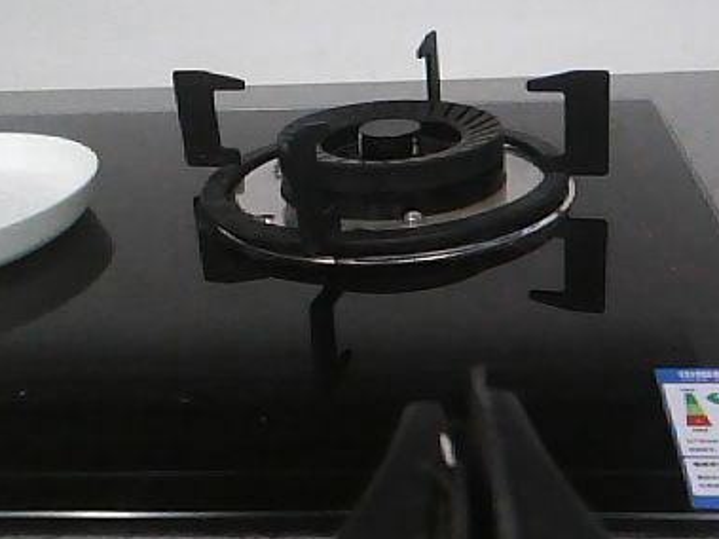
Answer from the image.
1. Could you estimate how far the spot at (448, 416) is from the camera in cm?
Close to 28.0 cm.
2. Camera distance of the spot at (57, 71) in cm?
Roughly 75.1 cm from the viewpoint.
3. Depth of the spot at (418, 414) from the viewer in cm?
The camera is 10.3 cm from the spot at (418, 414).
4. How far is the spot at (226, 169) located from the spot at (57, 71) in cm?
Best guess: 33.5 cm.
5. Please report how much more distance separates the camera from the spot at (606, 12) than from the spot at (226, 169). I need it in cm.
About 19.6 cm.
